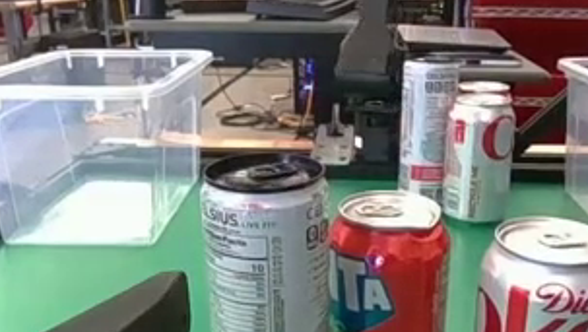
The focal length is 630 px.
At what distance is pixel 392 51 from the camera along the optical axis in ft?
2.317

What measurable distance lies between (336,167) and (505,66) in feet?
1.967

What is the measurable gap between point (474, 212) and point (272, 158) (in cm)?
36.4

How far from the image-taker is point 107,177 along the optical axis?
551mm

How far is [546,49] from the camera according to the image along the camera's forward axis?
2.492 metres

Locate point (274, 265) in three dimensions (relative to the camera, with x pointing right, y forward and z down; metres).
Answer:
(-0.008, 0.265, 0.042)

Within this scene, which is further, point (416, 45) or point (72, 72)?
point (416, 45)

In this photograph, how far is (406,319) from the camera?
1.018 ft

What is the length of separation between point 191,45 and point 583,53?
6.137ft

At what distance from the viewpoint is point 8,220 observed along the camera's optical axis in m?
0.573

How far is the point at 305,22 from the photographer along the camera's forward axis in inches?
47.39

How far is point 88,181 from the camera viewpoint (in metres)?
0.552

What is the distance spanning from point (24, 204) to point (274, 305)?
37.2cm

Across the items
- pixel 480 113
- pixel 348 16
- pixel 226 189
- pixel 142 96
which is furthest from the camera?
pixel 348 16

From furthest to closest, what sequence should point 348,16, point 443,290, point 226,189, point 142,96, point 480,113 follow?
point 348,16 → point 480,113 → point 142,96 → point 443,290 → point 226,189

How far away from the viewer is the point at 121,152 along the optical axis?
0.538 m

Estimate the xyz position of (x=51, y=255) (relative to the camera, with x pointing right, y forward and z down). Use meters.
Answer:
(-0.212, 0.564, 0.079)

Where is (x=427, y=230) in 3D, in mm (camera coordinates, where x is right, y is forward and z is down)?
(67, 307, 32)

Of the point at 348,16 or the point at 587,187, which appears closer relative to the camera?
the point at 587,187

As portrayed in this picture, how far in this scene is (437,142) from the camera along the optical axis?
25.33 inches

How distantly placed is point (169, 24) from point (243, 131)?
34.8 cm

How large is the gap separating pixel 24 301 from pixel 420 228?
329 mm

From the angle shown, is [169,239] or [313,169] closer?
[313,169]
